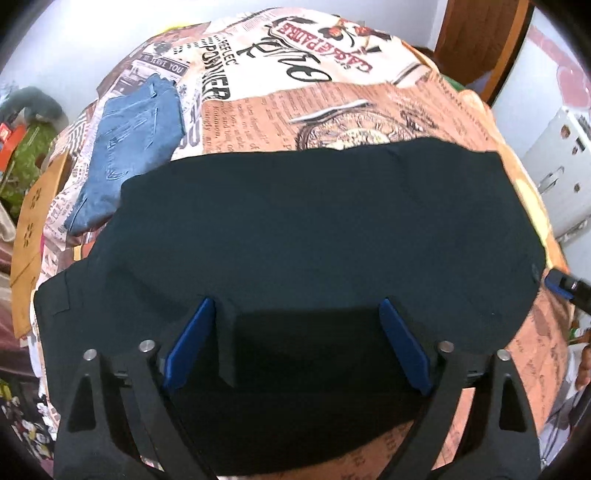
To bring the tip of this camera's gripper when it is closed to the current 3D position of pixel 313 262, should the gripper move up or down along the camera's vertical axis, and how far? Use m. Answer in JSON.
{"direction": "up", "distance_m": 0.021}

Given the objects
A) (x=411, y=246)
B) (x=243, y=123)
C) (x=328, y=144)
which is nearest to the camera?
(x=411, y=246)

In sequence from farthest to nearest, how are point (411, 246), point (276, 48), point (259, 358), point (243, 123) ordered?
1. point (276, 48)
2. point (243, 123)
3. point (411, 246)
4. point (259, 358)

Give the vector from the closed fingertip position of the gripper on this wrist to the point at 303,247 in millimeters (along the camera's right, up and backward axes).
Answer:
(4, 29, 0)

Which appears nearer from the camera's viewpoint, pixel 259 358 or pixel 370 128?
pixel 259 358

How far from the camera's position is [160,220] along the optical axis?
0.140 metres

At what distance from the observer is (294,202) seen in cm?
14.4

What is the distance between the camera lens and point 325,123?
0.768 feet

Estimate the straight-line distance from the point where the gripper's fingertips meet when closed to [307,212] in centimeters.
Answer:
5.2

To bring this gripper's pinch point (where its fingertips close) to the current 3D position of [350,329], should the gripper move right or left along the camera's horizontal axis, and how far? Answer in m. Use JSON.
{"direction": "right", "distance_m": 0.029}

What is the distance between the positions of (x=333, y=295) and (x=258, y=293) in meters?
0.041

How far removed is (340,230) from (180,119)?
10.94 inches

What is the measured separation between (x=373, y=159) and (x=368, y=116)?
10.4cm

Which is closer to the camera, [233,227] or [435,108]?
[233,227]

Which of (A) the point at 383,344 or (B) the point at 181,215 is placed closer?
(A) the point at 383,344

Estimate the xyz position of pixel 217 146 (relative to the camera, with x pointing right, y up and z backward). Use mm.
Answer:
(-82, 97, -214)

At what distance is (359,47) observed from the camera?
0.308m

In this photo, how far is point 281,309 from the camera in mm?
116

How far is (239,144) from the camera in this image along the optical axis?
0.686 ft

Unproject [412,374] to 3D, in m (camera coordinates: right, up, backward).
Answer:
(0.045, -0.053, -0.068)

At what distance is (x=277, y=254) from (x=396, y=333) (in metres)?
0.076

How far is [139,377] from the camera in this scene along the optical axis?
4.9cm

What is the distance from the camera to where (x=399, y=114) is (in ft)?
0.747

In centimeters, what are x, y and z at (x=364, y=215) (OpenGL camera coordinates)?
(4.4, 1.5, -14.1)

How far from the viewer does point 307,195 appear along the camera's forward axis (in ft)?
0.485

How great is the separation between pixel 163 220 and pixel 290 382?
0.131 m

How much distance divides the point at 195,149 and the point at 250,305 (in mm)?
183
